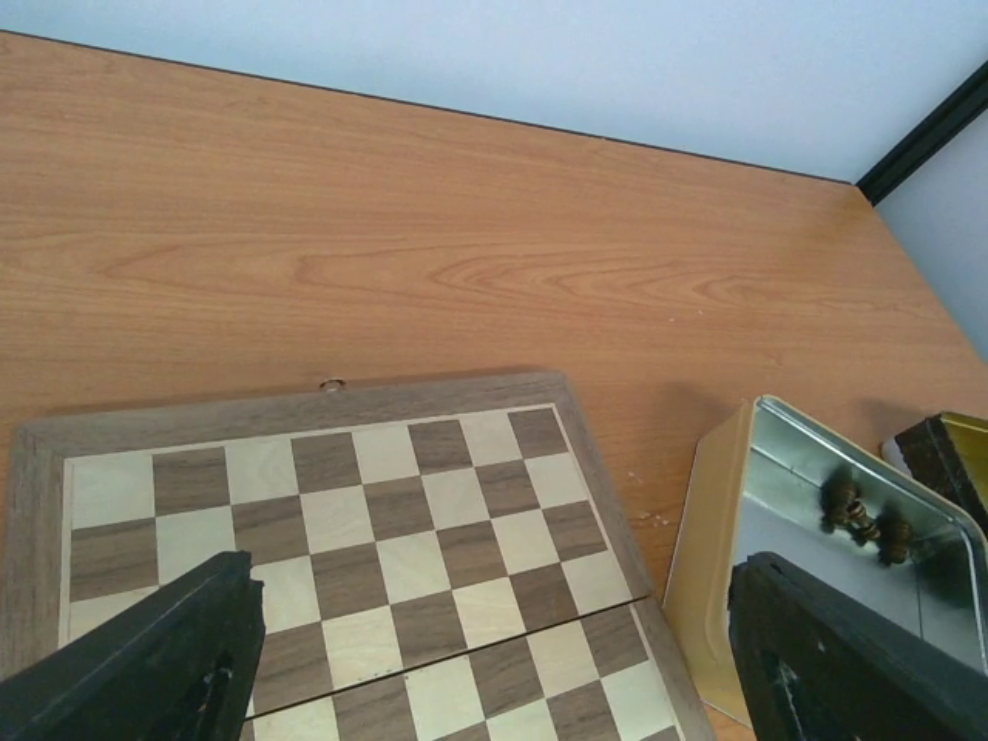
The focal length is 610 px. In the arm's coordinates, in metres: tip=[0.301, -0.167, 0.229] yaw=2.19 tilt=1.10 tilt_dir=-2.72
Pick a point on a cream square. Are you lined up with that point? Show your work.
Cream square: pixel (527, 547)
Spot straight below the gripper: (327, 723)
Offset right in the picture ≈ 0.089 m
Offset up in the picture ≈ 0.084 m
Picture right, in the arm's axes = (cos(yaw), sin(yaw)) = (cos(2.19), sin(2.19)) = (-0.580, 0.814)
Picture up, in the arm's axes = (-sin(yaw), cos(yaw)) = (-0.814, -0.580)
Move = offset right × picture right + offset up × picture up = 0.089 × (-0.580, 0.814) + 0.084 × (-0.814, -0.580) = (-0.120, 0.024) m
New position = tip + move = (0.301, -0.167) + (-0.120, 0.024) = (0.181, -0.143) m
Distance to move = √((-0.120)² + 0.024²) = 0.122 m
Lined up (within 0.02 m)? 0.122 ≥ 0.02, so no
